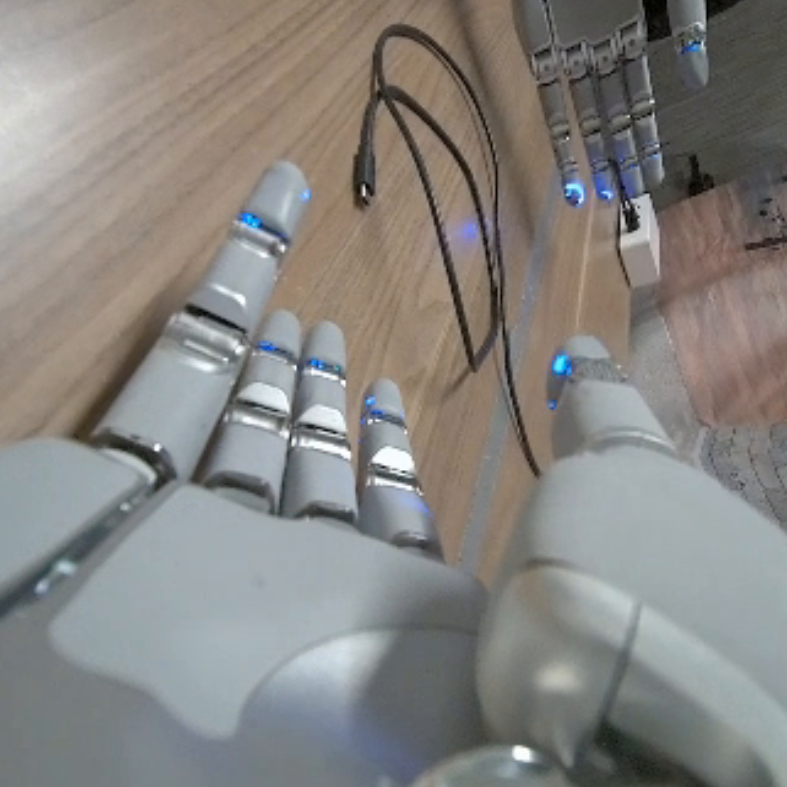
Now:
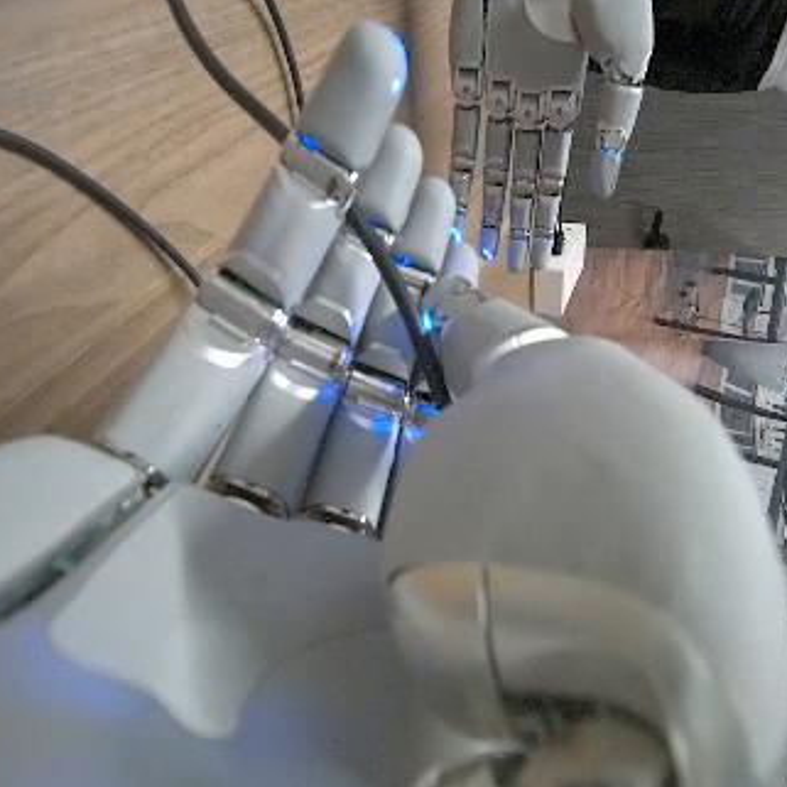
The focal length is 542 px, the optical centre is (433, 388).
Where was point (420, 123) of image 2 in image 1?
[519, 167]
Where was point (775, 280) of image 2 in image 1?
out of view
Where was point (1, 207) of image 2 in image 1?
[370, 322]
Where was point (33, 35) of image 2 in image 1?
[354, 210]
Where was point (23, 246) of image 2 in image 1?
[383, 343]
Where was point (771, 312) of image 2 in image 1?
out of view
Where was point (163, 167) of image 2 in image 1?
[418, 266]
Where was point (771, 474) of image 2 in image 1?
out of view
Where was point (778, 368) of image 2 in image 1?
out of view
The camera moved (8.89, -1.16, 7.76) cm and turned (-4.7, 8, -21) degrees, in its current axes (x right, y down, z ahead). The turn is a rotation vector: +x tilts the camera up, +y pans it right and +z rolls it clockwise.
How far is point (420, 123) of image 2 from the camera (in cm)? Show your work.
Same point in image 1: (519, 167)
Lens distortion: small, but non-square pixels can throw off triangulation
Depth by eye ~ 40.9 cm
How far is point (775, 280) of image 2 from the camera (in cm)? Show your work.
Same point in image 1: out of view, so can't triangulate
Depth by eye ~ 86.7 cm
